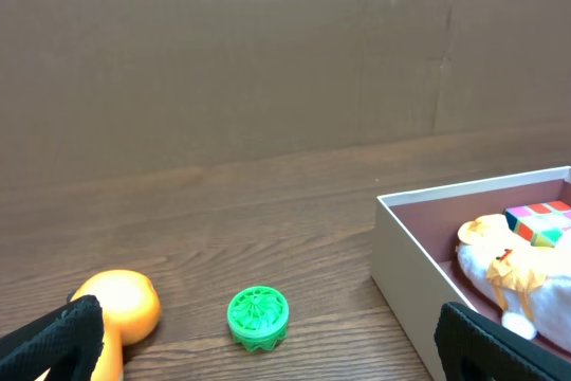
> Relative to my fingertips, how far to the side is the colour cube at pixel [539, 221]?
a: left: 0.238 m
b: right: 0.238 m
b
> How big is the gap between the gripper tips and the round green plastic spoked toy at pixel [257, 307]?
a: 0.110 m
b: 0.033 m
c: 0.060 m
d: 0.203 m
d
> Please estimate how far the colour cube at pixel [539, 221] lies ahead of the gripper tips along its pointing axis.
a: 0.334 m
b: 0.188 m
c: 1.052 m
d: 0.593 m
b
